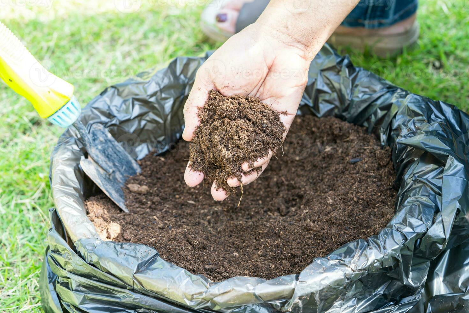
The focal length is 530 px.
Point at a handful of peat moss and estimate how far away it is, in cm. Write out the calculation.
Location: (233, 137)
Edge pixels: (199, 171), (265, 104)
Span in the image = sqrt((265 - 199)^2 + (171 - 104)^2) = 94 px
Actual span ≈ 8.5 cm
Distance = focal length * actual span / span in the image = 530 * 8.5 / 94 = 47.9 cm
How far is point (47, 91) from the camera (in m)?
0.47
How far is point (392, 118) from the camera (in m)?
0.53
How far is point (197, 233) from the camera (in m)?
0.50
